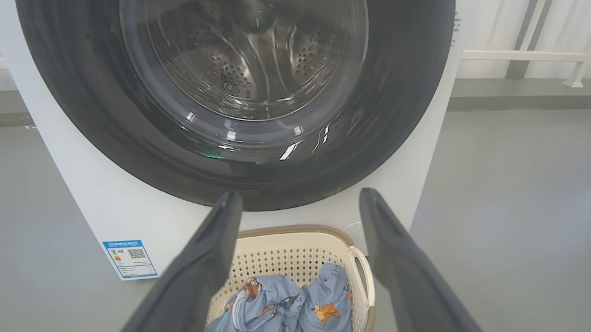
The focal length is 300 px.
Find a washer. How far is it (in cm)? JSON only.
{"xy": [231, 60], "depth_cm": 41.6}
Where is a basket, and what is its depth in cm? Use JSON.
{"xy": [288, 250], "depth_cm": 54.1}
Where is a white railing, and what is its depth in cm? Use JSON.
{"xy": [588, 56], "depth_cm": 117.7}
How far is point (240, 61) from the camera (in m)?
0.42
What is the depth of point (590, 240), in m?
0.68
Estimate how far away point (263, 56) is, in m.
0.42
